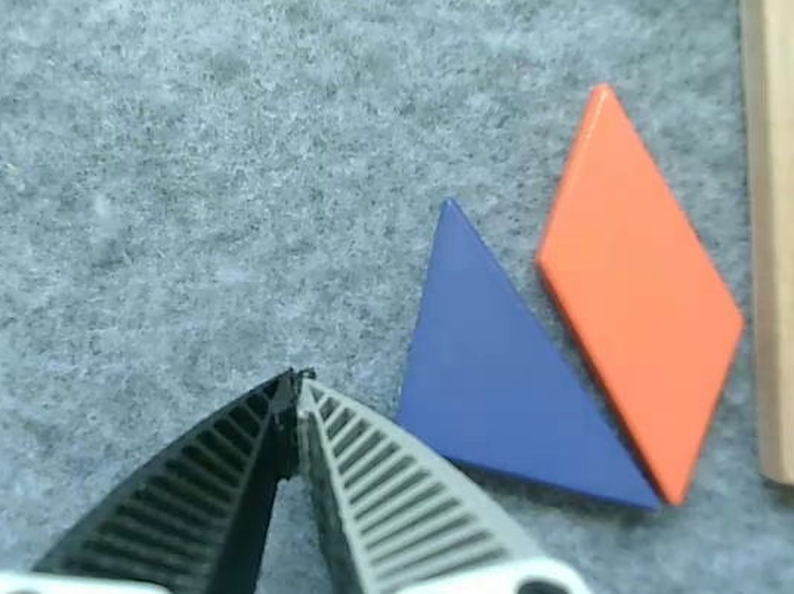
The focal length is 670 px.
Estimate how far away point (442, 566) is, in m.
0.08
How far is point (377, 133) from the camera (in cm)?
13.2
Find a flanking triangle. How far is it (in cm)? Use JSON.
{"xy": [499, 377], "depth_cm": 11.7}
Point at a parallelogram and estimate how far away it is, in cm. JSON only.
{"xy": [640, 287], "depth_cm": 11.5}
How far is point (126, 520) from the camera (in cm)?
8.9
